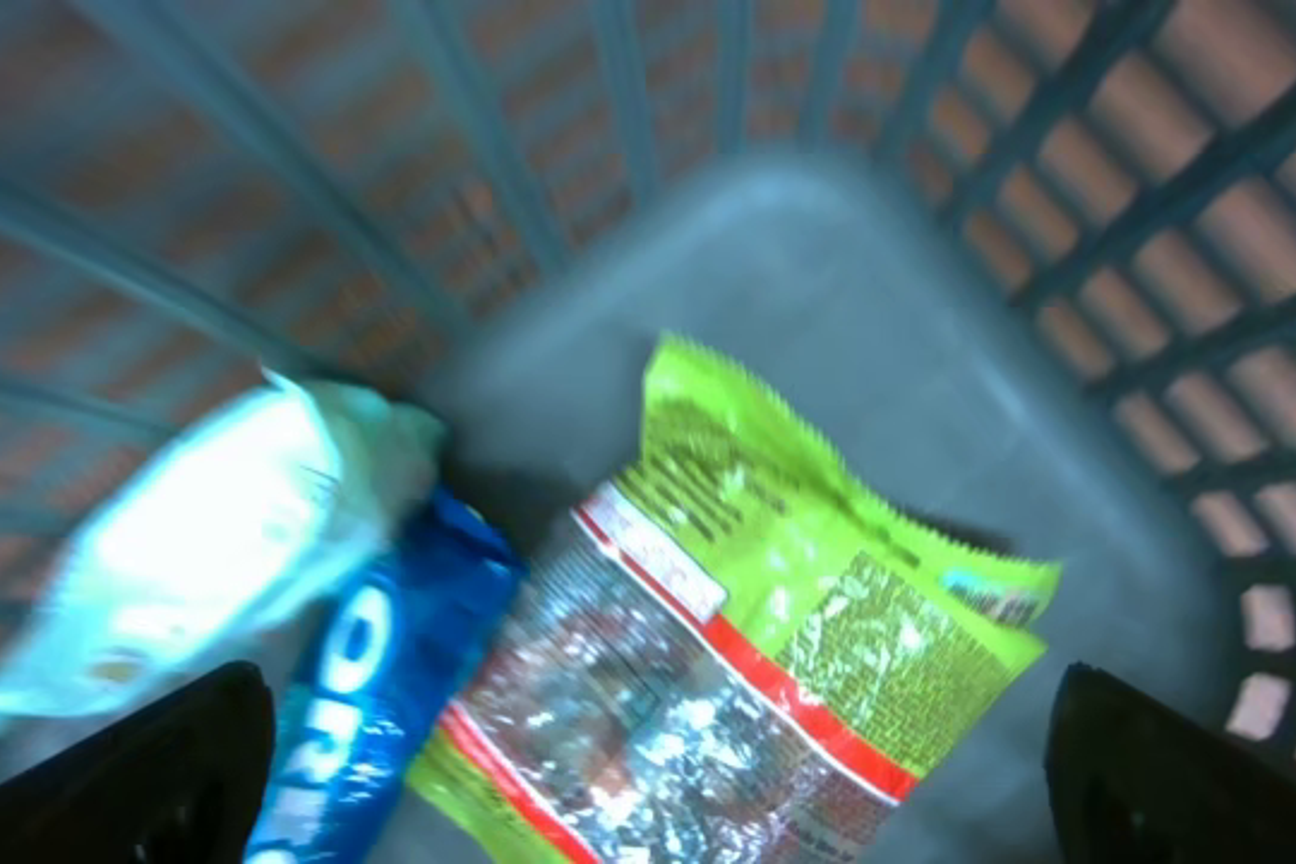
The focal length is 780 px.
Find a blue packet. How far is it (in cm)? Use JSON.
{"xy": [392, 658], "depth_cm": 21.2}
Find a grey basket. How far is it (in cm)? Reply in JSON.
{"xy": [418, 195], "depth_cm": 16.9}
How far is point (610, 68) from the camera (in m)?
0.172
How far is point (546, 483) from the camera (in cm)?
25.3
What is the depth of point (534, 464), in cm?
25.4
